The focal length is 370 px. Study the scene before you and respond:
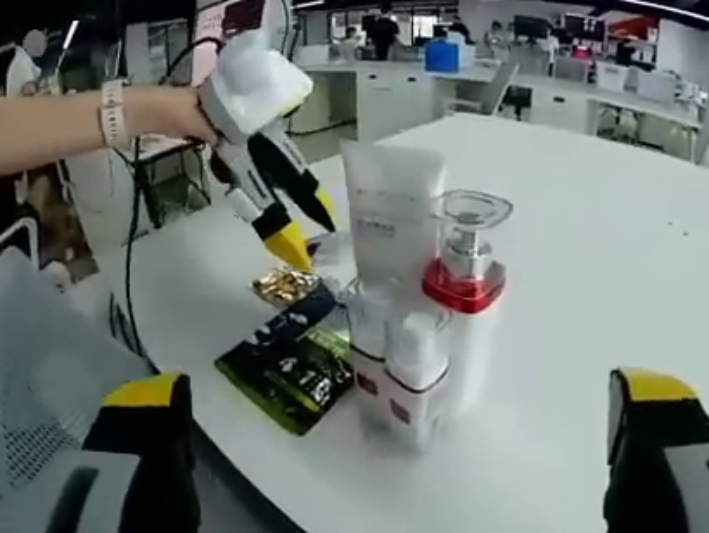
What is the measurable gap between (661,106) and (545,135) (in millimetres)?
2029

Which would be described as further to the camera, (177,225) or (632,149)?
(632,149)

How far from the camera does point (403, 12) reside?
4.496m

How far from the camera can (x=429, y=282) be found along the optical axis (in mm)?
183

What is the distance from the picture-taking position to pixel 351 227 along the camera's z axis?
20.9 centimetres

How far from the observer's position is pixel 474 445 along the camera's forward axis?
224mm

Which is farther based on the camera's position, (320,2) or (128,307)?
(320,2)

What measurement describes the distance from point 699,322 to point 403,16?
5.715 metres

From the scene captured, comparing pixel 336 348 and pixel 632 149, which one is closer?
pixel 336 348

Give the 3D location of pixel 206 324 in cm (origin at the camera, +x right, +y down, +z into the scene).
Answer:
(-15.0, 6.2, 34.8)

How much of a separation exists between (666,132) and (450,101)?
266.8 cm

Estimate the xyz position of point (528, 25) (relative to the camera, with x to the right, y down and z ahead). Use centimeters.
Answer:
(225.3, -317.0, 364.9)

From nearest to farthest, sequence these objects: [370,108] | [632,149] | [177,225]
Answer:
[177,225]
[632,149]
[370,108]

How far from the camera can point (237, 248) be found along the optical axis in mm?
468

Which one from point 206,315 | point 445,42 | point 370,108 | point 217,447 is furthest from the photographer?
point 370,108

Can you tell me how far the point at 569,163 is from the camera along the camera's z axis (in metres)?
0.680

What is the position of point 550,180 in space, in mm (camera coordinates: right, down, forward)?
(366, -154, 598)

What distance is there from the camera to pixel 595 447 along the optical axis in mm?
197

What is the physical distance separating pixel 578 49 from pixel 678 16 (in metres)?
2.050

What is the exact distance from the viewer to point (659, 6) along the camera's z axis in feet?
9.004

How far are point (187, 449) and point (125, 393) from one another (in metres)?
0.026

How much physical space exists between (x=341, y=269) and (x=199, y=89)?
9.65 inches

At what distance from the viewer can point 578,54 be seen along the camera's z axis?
3314 mm
